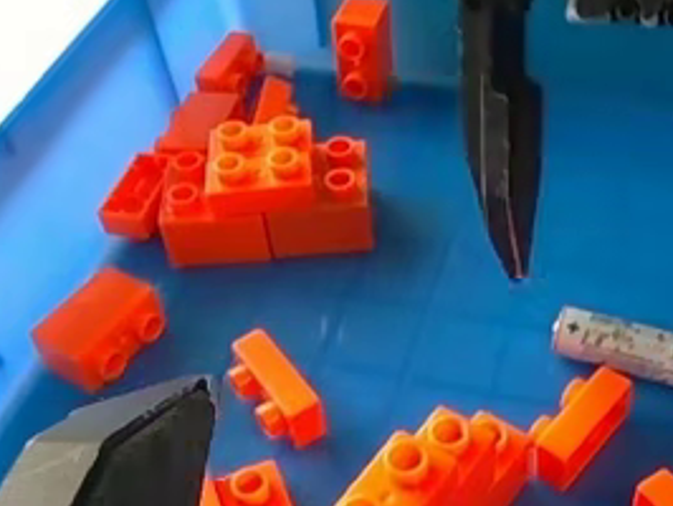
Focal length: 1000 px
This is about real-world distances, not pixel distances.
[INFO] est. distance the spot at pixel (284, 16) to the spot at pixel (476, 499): 8 inches
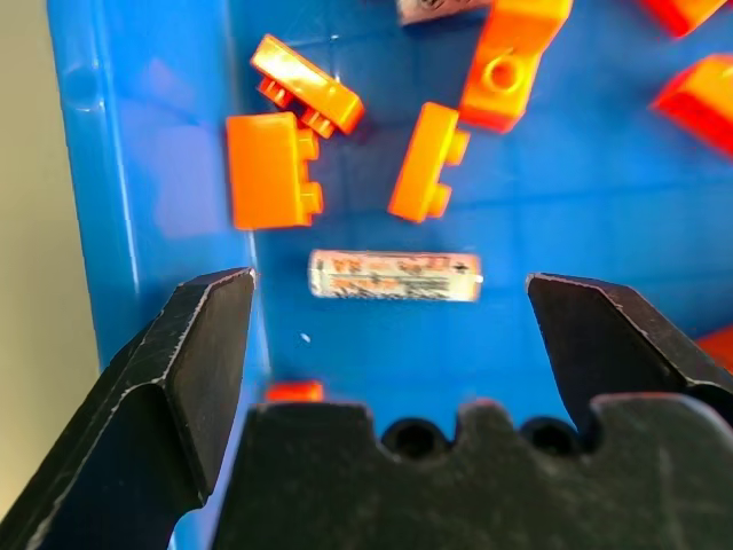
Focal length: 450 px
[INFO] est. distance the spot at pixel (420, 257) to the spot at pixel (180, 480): 3 inches
